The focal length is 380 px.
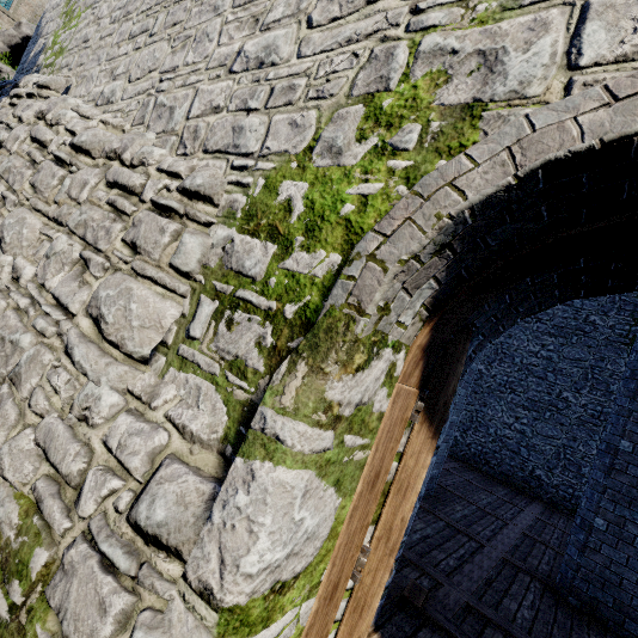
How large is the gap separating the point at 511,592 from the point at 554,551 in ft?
14.5

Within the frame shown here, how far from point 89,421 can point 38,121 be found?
5.48 meters

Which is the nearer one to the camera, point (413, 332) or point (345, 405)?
point (345, 405)

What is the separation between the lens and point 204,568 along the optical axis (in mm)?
2023

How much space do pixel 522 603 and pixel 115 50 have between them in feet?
36.8

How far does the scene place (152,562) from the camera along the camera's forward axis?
2.18m

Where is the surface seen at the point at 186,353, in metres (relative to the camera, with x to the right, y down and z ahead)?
(-1.04, 0.26, 2.96)

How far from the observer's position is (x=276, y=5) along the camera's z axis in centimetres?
358

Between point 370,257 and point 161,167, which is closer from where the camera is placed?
point 370,257

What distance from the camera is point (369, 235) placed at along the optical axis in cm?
214

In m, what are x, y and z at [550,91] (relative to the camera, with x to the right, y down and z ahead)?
(1.14, -1.13, 1.92)

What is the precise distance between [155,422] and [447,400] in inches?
84.4

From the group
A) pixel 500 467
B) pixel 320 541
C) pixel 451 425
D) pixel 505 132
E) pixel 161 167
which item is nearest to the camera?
pixel 505 132

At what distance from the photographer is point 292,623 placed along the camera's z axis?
2.34 metres

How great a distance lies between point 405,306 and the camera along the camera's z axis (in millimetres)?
2280

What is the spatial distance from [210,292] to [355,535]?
206 cm

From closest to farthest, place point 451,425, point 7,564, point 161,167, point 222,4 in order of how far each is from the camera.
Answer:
1. point 7,564
2. point 161,167
3. point 222,4
4. point 451,425

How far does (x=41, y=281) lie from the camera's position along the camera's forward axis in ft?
12.7

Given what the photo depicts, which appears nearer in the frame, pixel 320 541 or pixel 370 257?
pixel 370 257

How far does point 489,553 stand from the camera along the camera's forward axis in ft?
26.1

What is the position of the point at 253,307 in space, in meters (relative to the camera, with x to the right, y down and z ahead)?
(-0.46, -0.08, 2.68)

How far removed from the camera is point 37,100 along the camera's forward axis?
6749 millimetres

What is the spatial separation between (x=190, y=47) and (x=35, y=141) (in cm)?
285
